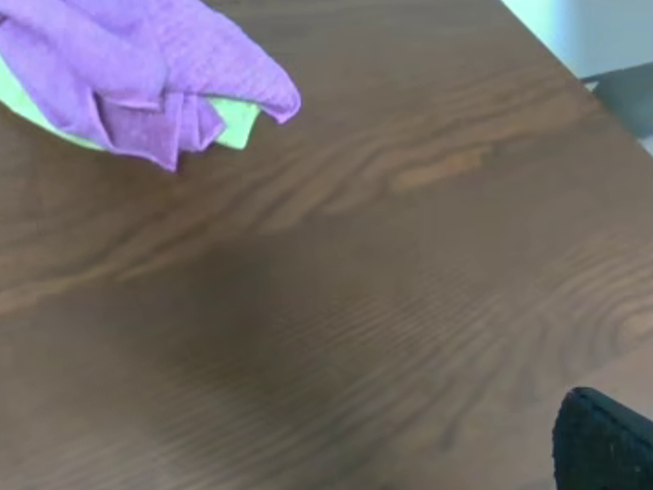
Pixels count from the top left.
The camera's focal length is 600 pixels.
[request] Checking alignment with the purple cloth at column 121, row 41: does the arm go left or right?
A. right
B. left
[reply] B
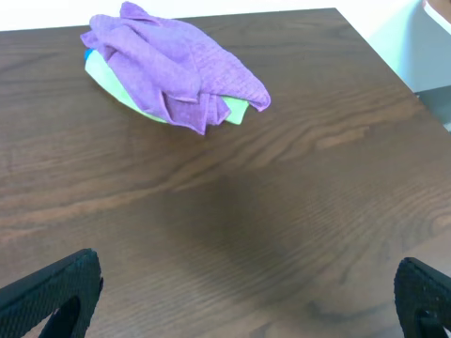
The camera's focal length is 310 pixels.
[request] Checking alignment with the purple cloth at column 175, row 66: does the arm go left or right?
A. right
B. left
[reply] B
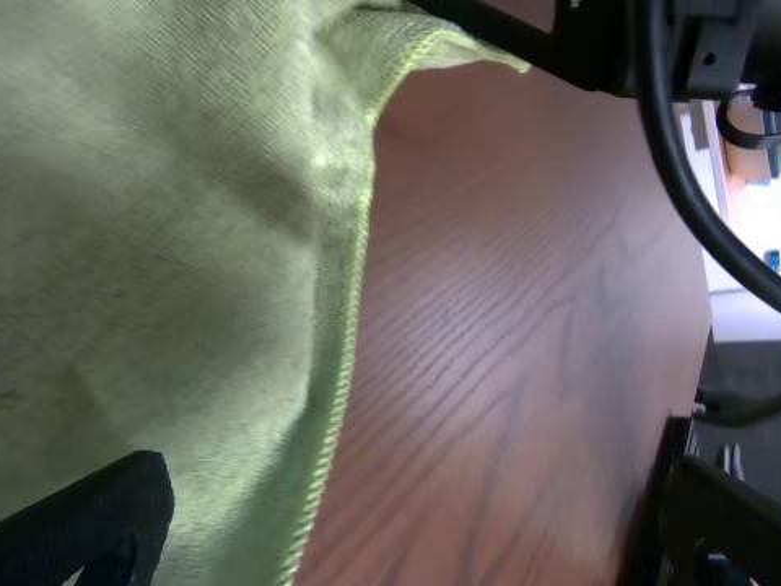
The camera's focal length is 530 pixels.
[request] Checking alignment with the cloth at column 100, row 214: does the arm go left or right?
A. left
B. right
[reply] A
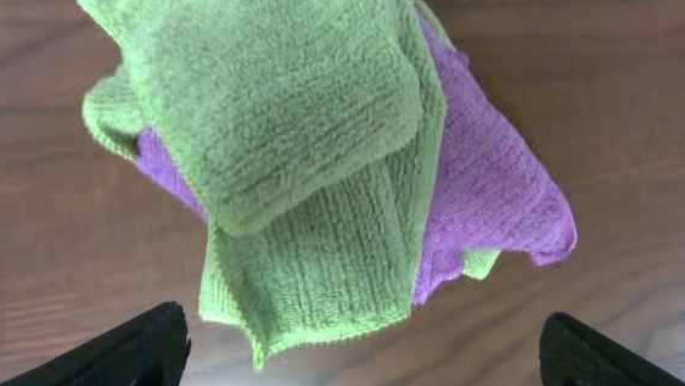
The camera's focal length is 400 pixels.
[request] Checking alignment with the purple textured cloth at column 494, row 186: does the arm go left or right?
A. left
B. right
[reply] B
